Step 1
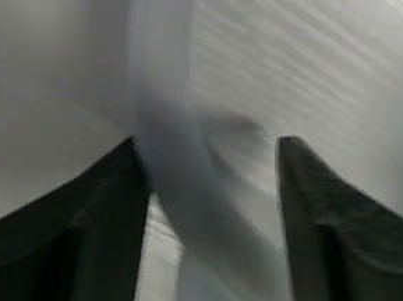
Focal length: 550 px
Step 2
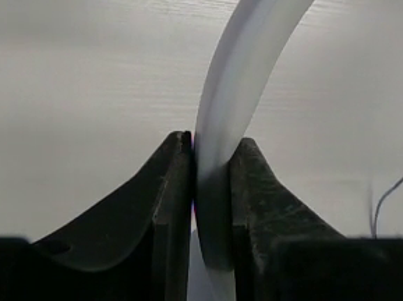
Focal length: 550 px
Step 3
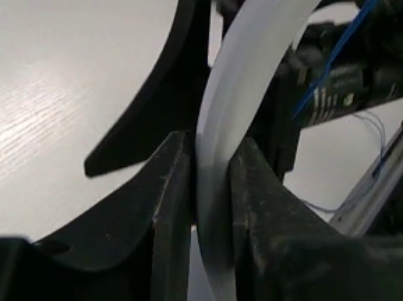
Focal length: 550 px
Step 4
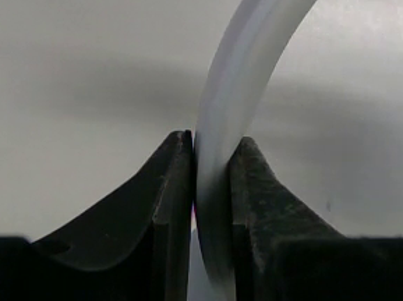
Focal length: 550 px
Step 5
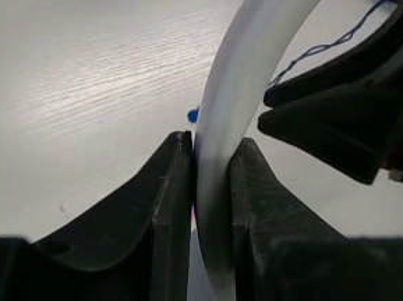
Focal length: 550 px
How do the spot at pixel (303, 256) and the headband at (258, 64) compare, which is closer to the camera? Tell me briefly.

That would be the spot at pixel (303, 256).

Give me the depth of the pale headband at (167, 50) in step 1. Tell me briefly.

Depth: 13.4 centimeters.

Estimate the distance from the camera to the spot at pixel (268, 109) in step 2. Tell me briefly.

About 44.2 centimeters from the camera.

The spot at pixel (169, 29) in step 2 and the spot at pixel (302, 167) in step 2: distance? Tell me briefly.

15.8 centimeters or so.

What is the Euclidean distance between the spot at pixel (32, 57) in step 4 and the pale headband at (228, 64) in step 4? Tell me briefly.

About 22.6 centimeters apart.

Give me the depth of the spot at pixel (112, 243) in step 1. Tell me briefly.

Roughly 10.4 centimeters from the viewpoint.

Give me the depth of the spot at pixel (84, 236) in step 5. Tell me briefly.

Its depth is about 8.4 centimeters.

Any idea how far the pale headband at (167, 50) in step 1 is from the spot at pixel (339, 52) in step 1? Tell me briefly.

They're about 4.9 centimeters apart.

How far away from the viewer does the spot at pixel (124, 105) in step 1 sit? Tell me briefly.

The depth is 14.4 centimeters.

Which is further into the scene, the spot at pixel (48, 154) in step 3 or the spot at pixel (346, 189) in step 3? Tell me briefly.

The spot at pixel (346, 189) in step 3, it's more distant.

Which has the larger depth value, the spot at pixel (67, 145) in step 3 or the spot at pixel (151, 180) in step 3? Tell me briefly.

I'd go with the spot at pixel (67, 145) in step 3.

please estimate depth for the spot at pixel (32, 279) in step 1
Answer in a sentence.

The camera is 6.7 centimeters from the spot at pixel (32, 279) in step 1.

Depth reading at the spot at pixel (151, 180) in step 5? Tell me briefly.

Close to 11.0 centimeters.

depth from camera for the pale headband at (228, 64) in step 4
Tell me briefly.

Approximately 12.4 centimeters.

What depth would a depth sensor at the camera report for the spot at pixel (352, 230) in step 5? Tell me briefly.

The depth is 55.2 centimeters.

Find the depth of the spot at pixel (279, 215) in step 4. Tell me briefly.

Somewhere near 9.1 centimeters.

